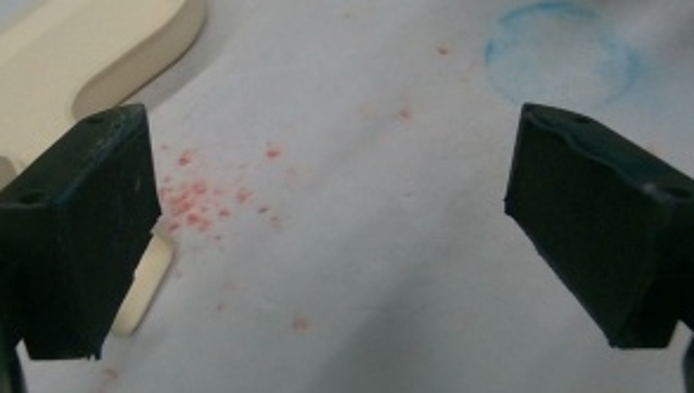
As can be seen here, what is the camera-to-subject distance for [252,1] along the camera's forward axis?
0.691ft

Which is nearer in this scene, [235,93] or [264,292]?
[264,292]

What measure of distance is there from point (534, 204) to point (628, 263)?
0.020 metres

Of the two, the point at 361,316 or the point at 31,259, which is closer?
the point at 31,259

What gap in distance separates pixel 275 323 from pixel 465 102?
91 mm

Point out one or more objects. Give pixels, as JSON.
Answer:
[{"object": "faint blue ring stain", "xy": [562, 53]}]

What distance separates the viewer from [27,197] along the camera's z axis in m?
0.070

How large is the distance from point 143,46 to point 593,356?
0.562ft

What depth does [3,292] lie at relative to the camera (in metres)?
0.069

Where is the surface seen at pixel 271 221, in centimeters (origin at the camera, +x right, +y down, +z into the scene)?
(-2.4, 0.8, 16.0)

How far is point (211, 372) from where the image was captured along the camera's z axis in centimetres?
14.1

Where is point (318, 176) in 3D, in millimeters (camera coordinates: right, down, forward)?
(-9, -7, 165)

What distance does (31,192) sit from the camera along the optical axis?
70mm

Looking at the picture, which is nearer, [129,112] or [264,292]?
[129,112]

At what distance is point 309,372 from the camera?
13.7 centimetres

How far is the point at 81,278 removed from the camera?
0.074 m

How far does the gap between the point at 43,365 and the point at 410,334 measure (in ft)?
0.357

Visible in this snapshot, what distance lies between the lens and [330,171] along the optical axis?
16.5 cm
